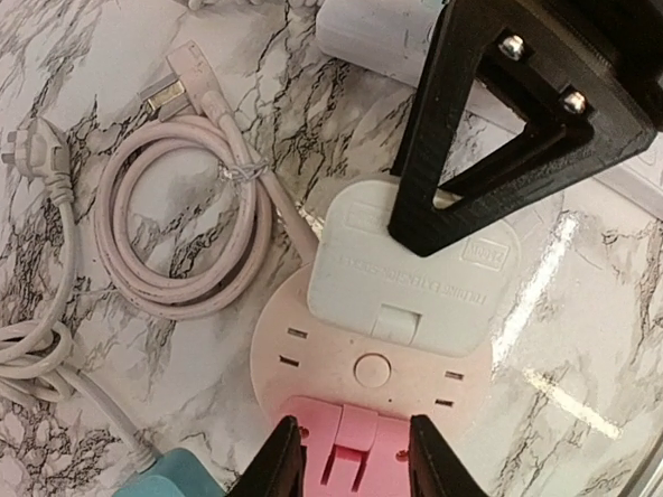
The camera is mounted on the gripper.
Query: Would shifting the long white power strip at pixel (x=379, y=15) to the left, in the camera's view, reduce its clearance from the plug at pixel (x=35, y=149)?
Result: Yes.
Query: If the camera photo were rotated 360 degrees, which side of the plug would the long white power strip appear on: right or left?
Result: Right.
